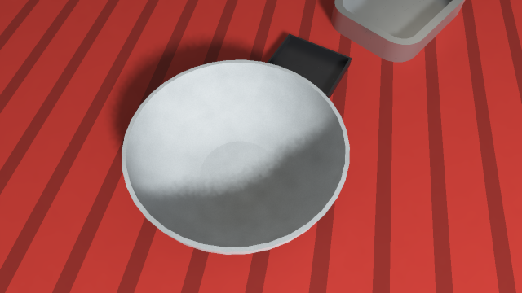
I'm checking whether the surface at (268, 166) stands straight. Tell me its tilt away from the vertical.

~90 degrees

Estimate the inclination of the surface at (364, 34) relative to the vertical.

~0 degrees

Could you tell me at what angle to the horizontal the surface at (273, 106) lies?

~49 degrees

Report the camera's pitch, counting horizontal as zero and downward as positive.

~57 degrees

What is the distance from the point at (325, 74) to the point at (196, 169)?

~6 inches

